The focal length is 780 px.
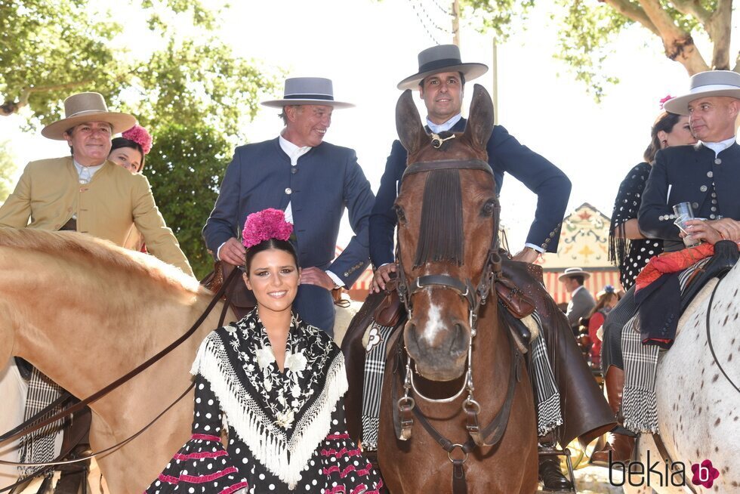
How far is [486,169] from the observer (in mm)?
4113

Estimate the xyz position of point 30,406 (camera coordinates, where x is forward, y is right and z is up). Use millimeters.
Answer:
(4840, -2117, -996)

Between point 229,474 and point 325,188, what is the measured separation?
2.58 m

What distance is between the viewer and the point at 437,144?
4184 millimetres

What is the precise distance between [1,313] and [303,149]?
2.50 meters

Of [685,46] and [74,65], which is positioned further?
[74,65]

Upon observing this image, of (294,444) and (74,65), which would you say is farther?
(74,65)

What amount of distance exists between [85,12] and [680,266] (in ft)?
53.9

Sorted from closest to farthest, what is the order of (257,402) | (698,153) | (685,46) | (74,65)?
(257,402), (698,153), (685,46), (74,65)

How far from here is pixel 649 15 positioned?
12977 millimetres

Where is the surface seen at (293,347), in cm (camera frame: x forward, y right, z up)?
(384, -38, -50)

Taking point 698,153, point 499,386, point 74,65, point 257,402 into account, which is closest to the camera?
point 257,402

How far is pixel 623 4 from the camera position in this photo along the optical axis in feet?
44.2

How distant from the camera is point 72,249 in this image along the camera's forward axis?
13.9 ft

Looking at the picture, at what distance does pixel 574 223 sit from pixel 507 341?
95.1ft

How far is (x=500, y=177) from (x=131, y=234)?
327cm

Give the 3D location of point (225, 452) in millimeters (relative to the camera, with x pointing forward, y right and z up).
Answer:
(3520, -656, -930)

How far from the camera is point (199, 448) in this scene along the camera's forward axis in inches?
137

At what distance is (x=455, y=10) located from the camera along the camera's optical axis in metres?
14.0

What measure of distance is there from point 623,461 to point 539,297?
6.78 feet

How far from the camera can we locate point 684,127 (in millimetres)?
6410

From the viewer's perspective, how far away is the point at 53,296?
13.2ft
